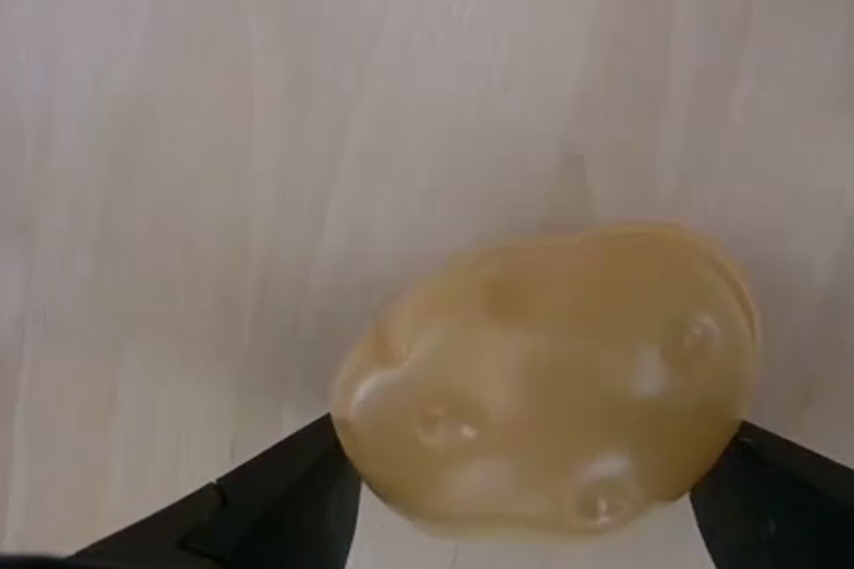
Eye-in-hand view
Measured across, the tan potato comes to 40 millimetres.
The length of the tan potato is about 59 millimetres.
